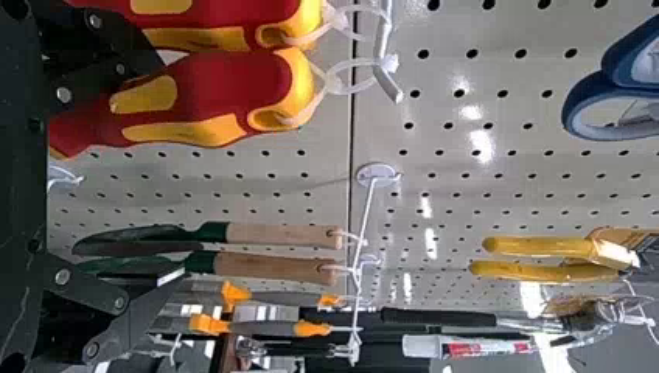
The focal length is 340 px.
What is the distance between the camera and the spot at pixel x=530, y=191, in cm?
31.0 centimetres

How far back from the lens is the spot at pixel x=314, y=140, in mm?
262 millimetres

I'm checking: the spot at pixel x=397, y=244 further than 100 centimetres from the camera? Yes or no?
No

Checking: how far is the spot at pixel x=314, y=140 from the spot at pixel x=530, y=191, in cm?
20.8 centimetres

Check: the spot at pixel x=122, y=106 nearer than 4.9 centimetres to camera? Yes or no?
No

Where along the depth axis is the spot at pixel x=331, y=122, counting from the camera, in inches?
9.7 inches

